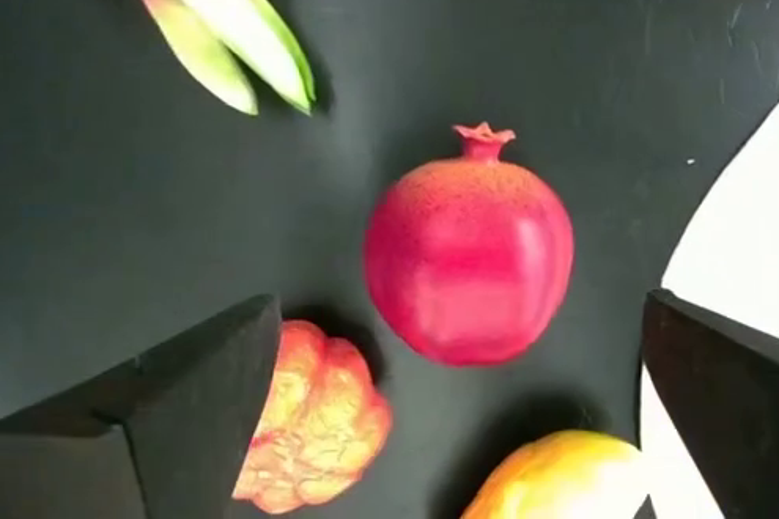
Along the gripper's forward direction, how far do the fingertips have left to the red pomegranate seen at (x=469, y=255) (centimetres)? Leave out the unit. 6.1
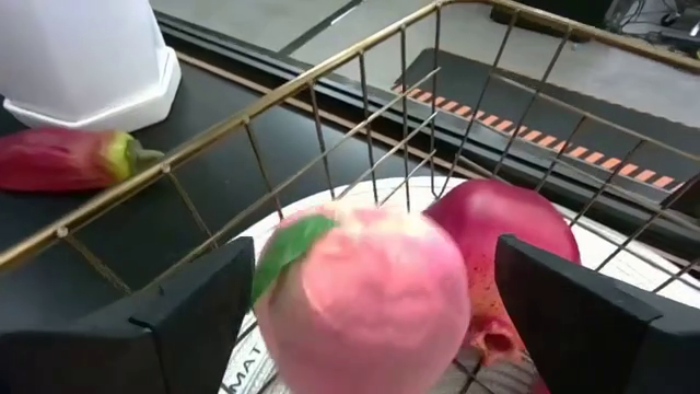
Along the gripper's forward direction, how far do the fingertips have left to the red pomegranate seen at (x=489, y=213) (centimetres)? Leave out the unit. 4.5
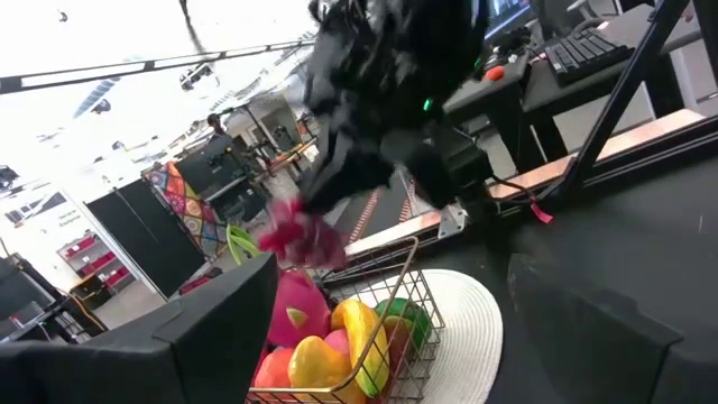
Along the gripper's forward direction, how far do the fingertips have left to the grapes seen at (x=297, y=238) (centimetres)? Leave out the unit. 19.2
